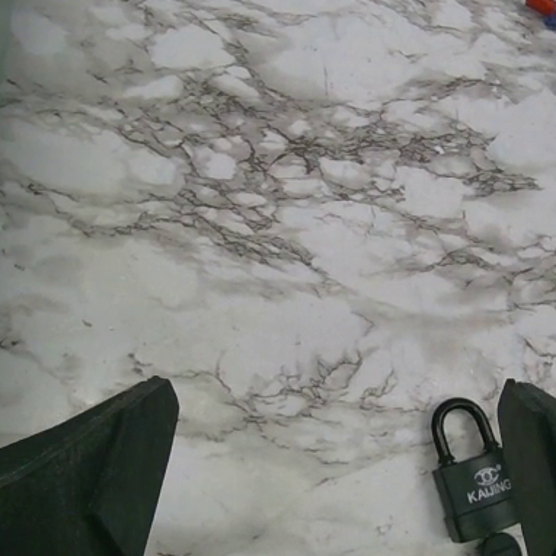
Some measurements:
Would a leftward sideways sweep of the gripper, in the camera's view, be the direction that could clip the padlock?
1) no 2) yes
1
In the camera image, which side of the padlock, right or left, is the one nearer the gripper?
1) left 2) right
1
